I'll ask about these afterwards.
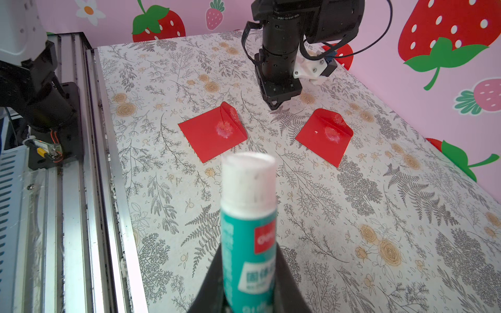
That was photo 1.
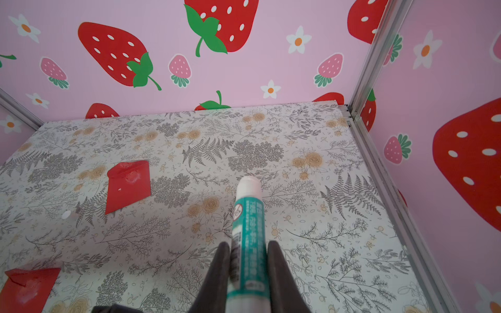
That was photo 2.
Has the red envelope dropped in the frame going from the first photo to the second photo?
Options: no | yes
yes
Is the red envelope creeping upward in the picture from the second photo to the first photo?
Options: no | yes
yes
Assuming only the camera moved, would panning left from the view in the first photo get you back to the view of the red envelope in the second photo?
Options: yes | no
no
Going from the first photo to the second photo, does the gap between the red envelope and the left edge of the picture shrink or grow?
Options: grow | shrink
shrink
